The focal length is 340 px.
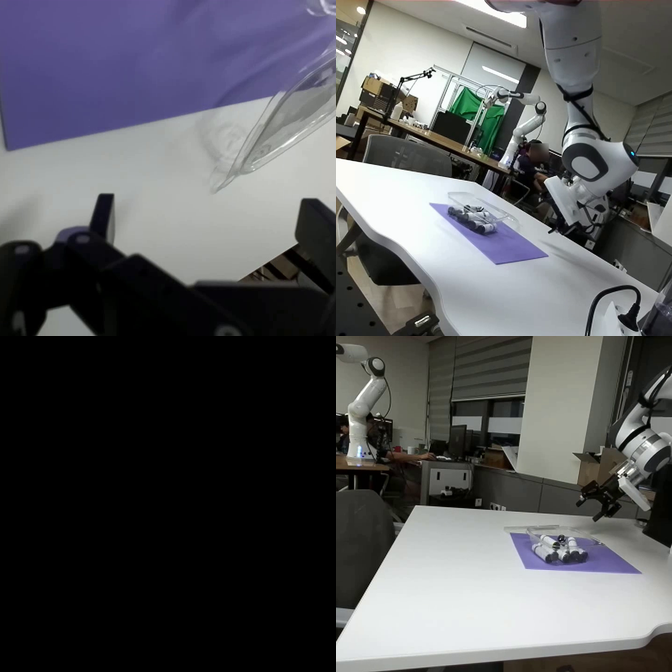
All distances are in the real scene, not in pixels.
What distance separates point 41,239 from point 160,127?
117mm

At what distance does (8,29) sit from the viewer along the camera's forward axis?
15.4cm

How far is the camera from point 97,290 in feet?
0.33

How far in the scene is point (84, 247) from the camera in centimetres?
10.9

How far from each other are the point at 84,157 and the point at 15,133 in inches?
1.94

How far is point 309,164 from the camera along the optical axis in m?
0.44

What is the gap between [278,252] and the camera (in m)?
0.56

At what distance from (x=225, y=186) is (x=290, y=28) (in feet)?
0.50

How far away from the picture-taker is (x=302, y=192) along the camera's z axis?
48.0 centimetres

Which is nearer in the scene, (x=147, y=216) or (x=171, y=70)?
(x=171, y=70)

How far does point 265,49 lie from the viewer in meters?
0.27

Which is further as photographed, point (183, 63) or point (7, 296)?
point (183, 63)

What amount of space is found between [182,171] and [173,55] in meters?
0.10

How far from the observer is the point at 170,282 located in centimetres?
8.9

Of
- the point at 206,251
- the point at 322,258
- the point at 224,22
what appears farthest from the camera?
the point at 206,251

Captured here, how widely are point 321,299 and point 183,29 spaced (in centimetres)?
17.2

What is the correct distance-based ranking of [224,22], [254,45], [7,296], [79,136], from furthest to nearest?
[254,45] → [224,22] → [79,136] → [7,296]

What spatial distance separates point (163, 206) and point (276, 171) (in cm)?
16.1

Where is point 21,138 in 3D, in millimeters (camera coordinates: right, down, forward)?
(-82, -16, 187)

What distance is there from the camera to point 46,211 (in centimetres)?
22.6

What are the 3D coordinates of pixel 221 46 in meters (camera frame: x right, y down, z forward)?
(0.037, -0.084, 0.241)

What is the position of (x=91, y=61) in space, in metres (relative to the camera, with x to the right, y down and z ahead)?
(-0.043, -0.059, 0.187)

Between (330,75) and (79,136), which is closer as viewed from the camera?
(79,136)
